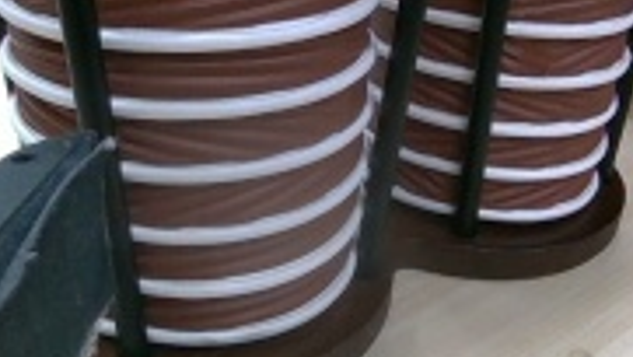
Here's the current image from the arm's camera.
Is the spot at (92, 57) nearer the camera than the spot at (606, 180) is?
Yes.
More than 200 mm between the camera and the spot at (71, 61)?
No.
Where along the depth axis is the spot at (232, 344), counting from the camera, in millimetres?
179
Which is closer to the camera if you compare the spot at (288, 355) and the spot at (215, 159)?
spot at (215, 159)
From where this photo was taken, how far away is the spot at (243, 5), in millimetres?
139
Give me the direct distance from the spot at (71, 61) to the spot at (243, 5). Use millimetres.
32
